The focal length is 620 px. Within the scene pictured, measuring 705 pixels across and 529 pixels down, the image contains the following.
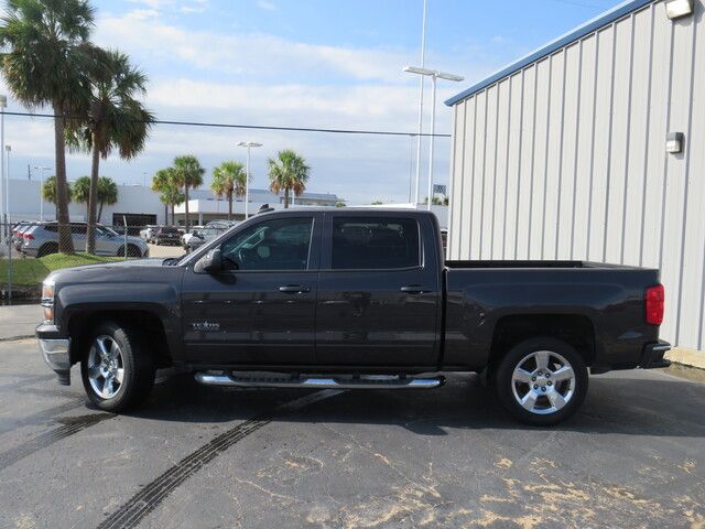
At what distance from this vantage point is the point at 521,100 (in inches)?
449

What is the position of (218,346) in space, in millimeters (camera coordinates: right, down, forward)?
(-1158, 710, 5395)

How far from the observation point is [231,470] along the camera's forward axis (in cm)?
437

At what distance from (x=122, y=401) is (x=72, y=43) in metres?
20.1

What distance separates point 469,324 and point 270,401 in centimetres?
216

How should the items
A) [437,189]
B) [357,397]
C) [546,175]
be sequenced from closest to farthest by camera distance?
[357,397], [546,175], [437,189]

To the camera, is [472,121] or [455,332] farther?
[472,121]

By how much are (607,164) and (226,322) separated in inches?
266

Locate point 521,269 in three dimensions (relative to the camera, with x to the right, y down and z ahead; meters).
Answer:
(1.45, 0.04, 5.34)

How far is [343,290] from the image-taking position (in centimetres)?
530

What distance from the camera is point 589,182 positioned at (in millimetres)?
9805

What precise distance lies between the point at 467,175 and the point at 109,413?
9.63 meters

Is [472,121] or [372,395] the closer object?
[372,395]

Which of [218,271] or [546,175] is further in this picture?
[546,175]

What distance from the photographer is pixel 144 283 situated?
17.8 ft

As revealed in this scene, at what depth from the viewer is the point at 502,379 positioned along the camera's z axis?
535cm

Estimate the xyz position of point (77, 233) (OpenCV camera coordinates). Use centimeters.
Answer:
(-1144, -131, 2595)

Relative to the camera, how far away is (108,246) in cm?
2569

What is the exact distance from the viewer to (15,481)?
4141 millimetres

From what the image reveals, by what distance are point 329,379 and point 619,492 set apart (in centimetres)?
234

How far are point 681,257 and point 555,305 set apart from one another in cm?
414

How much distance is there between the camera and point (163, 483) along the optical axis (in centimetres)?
413

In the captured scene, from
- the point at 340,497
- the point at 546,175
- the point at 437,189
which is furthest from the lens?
the point at 437,189
